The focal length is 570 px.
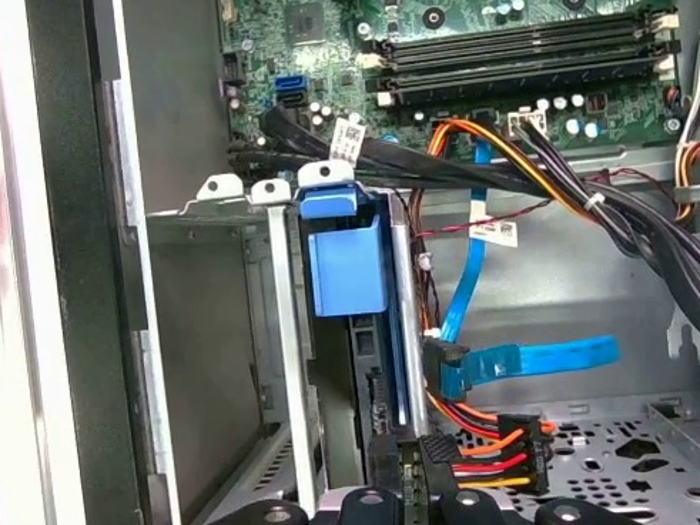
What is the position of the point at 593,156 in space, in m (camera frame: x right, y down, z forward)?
(0.132, -0.057, 0.298)

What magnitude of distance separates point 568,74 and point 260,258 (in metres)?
0.20

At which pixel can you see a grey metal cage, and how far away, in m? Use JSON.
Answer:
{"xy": [227, 325], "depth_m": 0.298}

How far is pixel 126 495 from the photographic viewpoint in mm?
173

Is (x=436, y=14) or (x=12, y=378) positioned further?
(x=12, y=378)

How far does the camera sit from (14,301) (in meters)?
0.37

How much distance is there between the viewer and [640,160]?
0.30 meters

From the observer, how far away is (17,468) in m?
0.38

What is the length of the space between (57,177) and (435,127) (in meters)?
0.18

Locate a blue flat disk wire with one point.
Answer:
(533,358)

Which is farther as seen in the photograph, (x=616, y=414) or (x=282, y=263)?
(x=616, y=414)

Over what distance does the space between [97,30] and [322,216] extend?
0.287 ft

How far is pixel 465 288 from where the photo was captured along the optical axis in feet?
0.85

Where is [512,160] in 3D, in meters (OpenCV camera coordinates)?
(0.074, -0.046, 0.252)

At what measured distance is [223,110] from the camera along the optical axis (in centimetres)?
30.9

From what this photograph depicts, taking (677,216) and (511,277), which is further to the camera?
(511,277)

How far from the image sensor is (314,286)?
0.18 m

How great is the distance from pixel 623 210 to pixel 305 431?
0.546 feet

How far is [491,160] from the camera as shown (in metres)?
0.29
